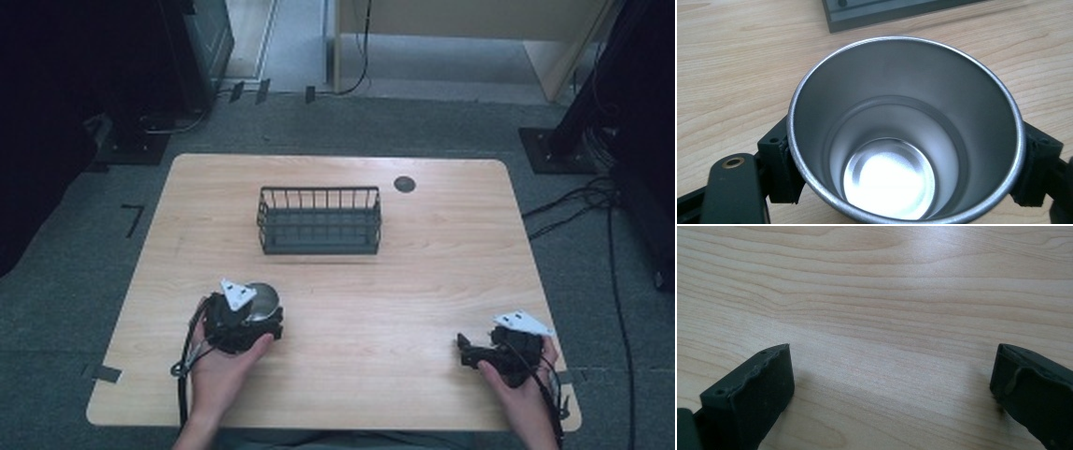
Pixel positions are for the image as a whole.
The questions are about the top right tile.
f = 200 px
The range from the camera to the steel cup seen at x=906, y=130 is 12.8 cm.
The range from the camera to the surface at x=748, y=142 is 15.4 cm.
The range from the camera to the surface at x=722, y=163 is 6.3 cm.
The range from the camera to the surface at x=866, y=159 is 12.7 cm.
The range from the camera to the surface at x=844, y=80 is 9.6 cm.
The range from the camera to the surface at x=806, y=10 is 22.5 cm.
